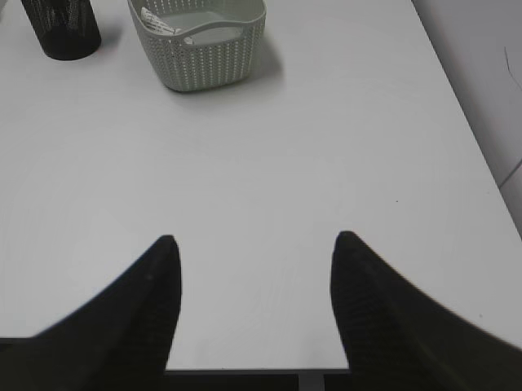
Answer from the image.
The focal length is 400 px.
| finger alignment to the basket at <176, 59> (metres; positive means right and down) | -0.085, -0.012 |
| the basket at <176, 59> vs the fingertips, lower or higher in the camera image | higher |
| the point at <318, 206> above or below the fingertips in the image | above |
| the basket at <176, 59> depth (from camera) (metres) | 0.446 |
